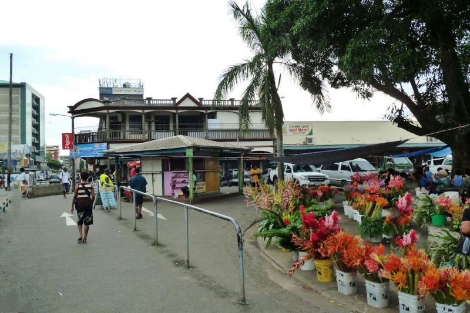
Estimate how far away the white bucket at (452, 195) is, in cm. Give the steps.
Opposite edges: (444, 195), (459, 195)
Real size ~ 35.4 cm
Apparent size = 459 - 444 = 15 px
Focal length ~ 360 px
Depth = focal length * real size / apparent size = 360 * 35.4 / 15 = 849.6 cm
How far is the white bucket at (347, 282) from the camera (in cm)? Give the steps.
Opposite edges: (346, 272), (346, 295)
Real size ~ 31.4 cm
Apparent size = 295 - 272 = 23 px
Depth = focal length * real size / apparent size = 360 * 31.4 / 23 = 491.5 cm
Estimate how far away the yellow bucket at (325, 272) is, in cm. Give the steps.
Opposite edges: (324, 259), (324, 282)
Real size ~ 34.8 cm
Apparent size = 282 - 259 = 23 px
Depth = focal length * real size / apparent size = 360 * 34.8 / 23 = 544.7 cm
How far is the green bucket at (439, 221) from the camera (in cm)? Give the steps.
Opposite edges: (431, 219), (446, 219)
Real size ~ 28.5 cm
Apparent size = 446 - 431 = 15 px
Depth = focal length * real size / apparent size = 360 * 28.5 / 15 = 684.0 cm
